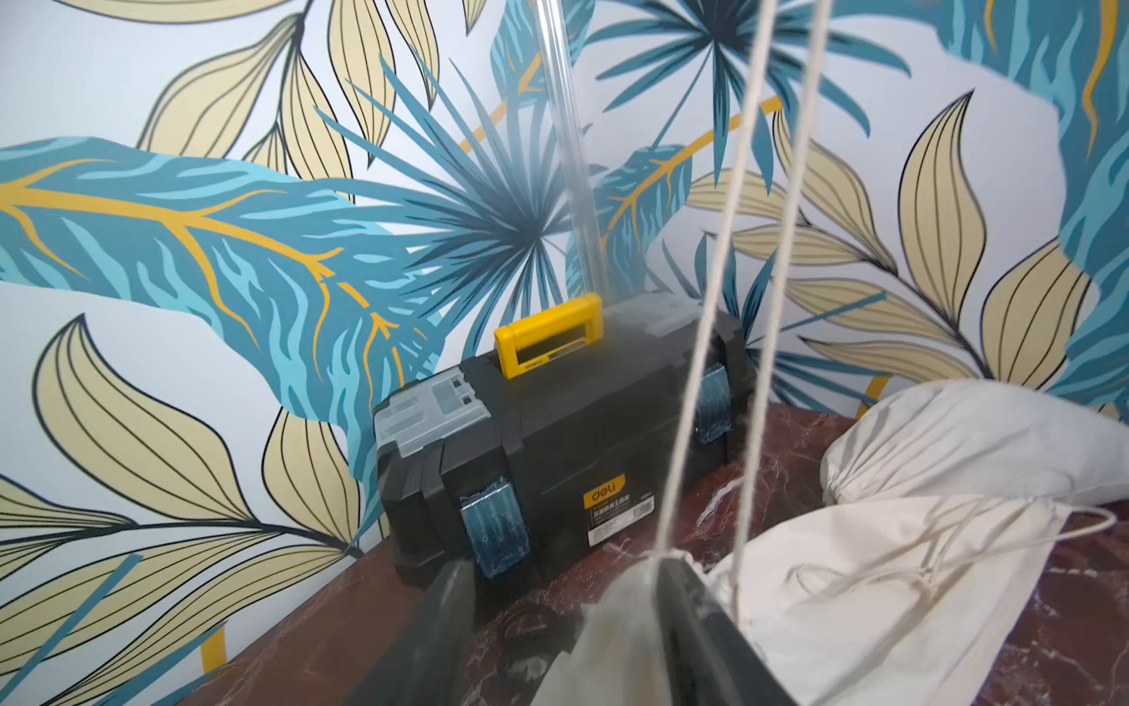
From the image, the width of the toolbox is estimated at 29.6 cm.
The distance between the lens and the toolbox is 34.1 cm.
